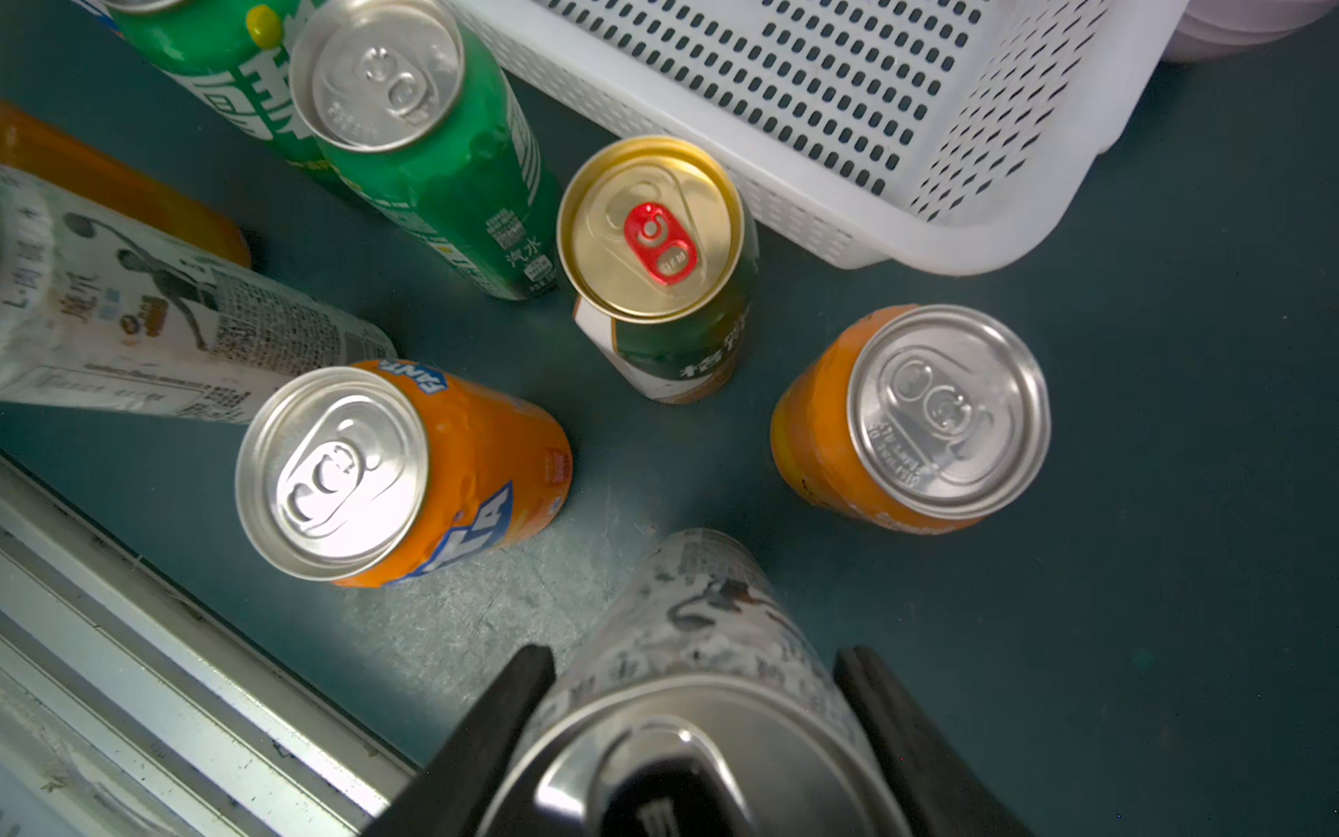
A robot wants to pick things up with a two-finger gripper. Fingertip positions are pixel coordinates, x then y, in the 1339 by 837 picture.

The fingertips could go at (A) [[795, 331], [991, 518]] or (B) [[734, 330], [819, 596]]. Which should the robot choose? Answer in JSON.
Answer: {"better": "A", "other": "slips"}

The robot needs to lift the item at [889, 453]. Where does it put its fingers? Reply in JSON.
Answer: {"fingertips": [[849, 295], [935, 562]]}

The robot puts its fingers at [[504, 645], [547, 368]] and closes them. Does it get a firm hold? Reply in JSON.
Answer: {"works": false, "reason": "slips"}

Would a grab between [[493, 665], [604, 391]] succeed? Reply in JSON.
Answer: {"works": false, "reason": "misses"}

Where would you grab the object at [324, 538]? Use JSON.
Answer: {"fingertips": [[400, 612], [432, 339]]}

